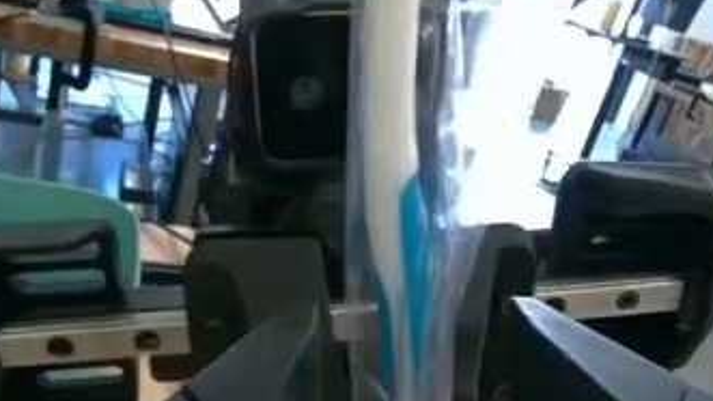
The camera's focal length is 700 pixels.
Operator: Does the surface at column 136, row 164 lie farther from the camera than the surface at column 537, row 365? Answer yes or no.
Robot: yes
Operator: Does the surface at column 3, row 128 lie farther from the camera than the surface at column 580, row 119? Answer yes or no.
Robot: no
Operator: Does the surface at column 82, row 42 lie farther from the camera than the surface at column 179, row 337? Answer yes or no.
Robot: yes
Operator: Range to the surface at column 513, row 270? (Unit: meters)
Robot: Looking through the camera, the surface at column 513, row 270 is about 0.15 metres away.
